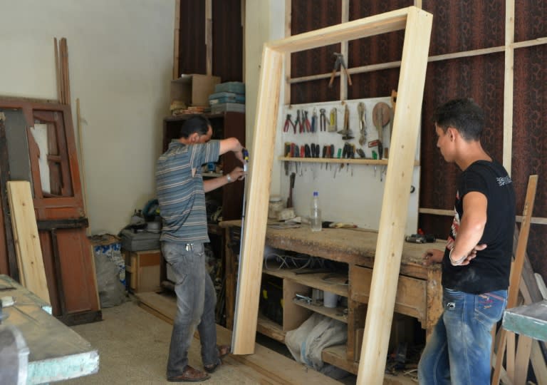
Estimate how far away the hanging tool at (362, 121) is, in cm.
414.5
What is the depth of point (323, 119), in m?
4.469
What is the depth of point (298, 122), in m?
4.697
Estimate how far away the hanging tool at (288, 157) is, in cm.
479.1
